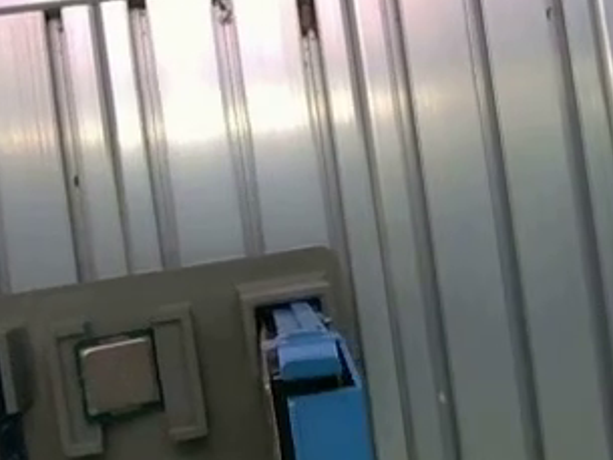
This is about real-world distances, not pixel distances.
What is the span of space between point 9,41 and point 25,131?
4.4 cm

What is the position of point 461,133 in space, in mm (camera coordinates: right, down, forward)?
(74, -47, 384)

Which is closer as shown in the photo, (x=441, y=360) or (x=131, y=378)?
(x=131, y=378)

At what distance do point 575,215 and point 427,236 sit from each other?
0.073 meters

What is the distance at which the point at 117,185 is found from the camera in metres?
0.376

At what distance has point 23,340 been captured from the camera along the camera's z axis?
1.167 feet

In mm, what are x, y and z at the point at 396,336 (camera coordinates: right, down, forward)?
(43, 50, 384)

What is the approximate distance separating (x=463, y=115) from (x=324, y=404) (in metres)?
0.206

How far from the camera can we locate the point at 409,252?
383 mm

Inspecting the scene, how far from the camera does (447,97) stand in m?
0.384

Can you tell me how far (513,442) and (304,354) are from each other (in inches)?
8.21

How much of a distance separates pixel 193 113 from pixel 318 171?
0.065m

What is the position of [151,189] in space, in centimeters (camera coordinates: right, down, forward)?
(-7.3, -1.9, 37.4)

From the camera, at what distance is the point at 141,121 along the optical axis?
0.373 metres

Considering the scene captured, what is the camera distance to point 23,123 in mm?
369

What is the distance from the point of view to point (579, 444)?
389 mm

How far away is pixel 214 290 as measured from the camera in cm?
36.7

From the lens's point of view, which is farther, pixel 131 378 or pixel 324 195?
pixel 324 195

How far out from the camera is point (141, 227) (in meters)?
0.373

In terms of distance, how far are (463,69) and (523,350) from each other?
13.8 cm
